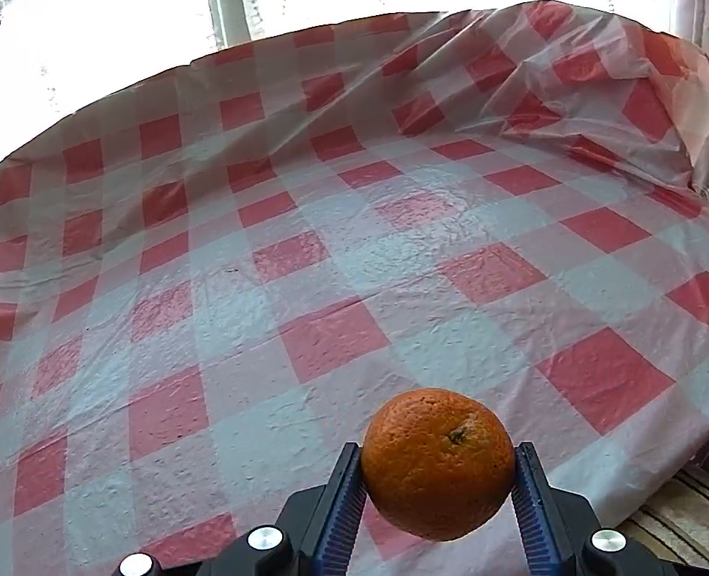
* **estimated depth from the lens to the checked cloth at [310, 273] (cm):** 32.9
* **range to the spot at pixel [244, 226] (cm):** 42.4
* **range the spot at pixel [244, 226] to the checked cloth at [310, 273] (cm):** 13.2
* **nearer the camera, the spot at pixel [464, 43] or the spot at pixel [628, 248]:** spot at pixel [628, 248]
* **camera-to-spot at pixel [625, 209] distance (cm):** 32.8
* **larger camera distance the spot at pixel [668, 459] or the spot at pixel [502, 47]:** spot at pixel [502, 47]
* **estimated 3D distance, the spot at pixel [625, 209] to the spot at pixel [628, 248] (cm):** 6.5
